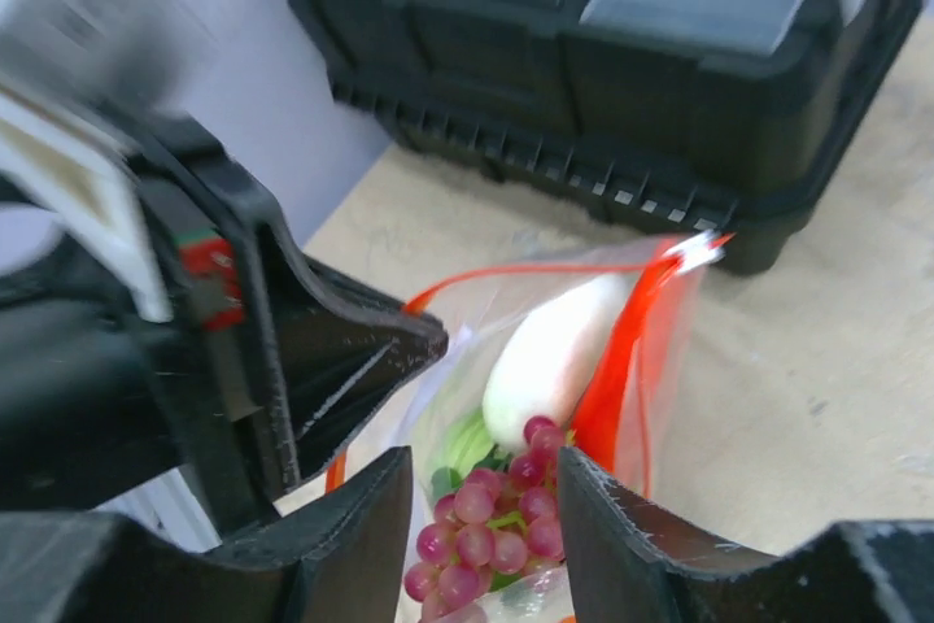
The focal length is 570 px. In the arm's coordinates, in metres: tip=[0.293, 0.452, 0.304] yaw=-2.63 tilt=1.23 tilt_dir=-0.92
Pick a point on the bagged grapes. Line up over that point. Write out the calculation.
Bagged grapes: at (475, 547)
Where the gripper would land: (625, 545)
Error right in the picture ≈ -0.045 m
Error up in the picture ≈ -0.013 m
Picture right, in the arm's axes = (cos(yaw), sin(yaw)) = (cos(-2.63), sin(-2.63)) = (-0.872, -0.490)
Picture up, in the arm's axes = (-sin(yaw), cos(yaw)) = (0.490, -0.872)
Move = error right × picture right + error up × picture up = -0.045 × (-0.872, -0.490) + (-0.013) × (0.490, -0.872) = (0.033, 0.033) m
Goal = tip + move = (0.293, 0.452) + (0.033, 0.033) = (0.326, 0.485) m
Distance to move = √(0.033² + 0.033²) = 0.047 m
Already lined up (within 0.02 m)? 0.047 ≥ 0.02, so no
